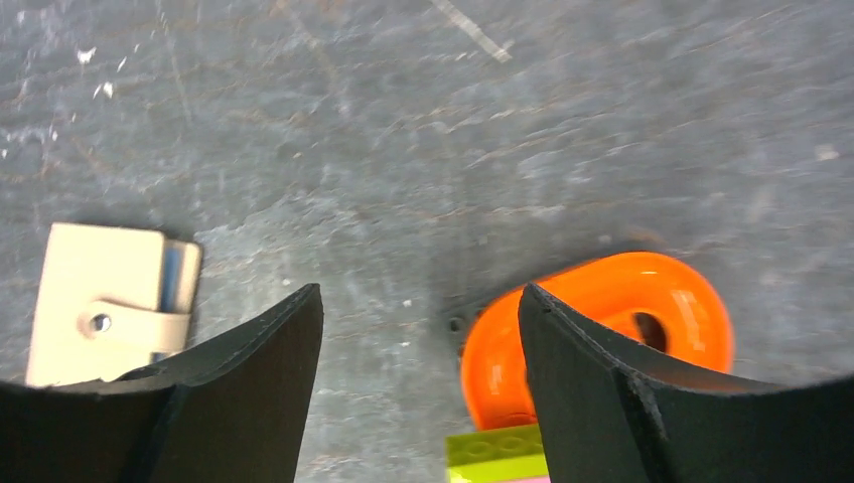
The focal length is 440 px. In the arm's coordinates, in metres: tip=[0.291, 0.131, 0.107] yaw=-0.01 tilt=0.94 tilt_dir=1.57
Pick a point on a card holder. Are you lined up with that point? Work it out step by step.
Card holder: pixel (120, 274)
Spot straight below the gripper: (423, 280)
Offset right in the image ~ -0.166 m
Offset up in the image ~ 0.003 m
Image right, in the arm's axes = (cos(yaw), sin(yaw)) = (cos(-0.01), sin(-0.01)) = (1.000, -0.010)
Image up, in the arm's axes = (-sin(yaw), cos(yaw)) = (0.010, 1.000)
Move = offset right * image right + offset up * image up = -0.166 * (1.000, -0.010) + 0.003 * (0.010, 1.000) = (-0.166, 0.005) m
New position = tip + move = (0.291, 0.131) + (-0.166, 0.005) = (0.125, 0.136) m
Distance to move = sqrt((-0.166)**2 + 0.005**2) = 0.166 m
Lined up (within 0.02 m)? 0.166 >= 0.02, so no
